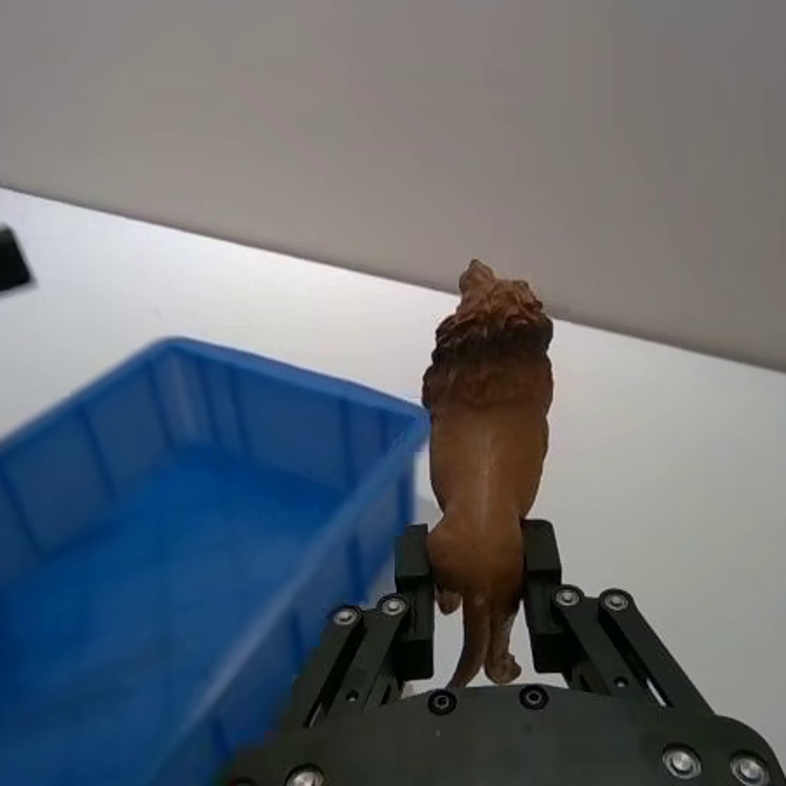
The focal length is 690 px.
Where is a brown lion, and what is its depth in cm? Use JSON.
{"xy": [492, 423], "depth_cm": 16.2}
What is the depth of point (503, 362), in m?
0.163
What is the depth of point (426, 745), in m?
0.098
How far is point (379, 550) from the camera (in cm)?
33.5
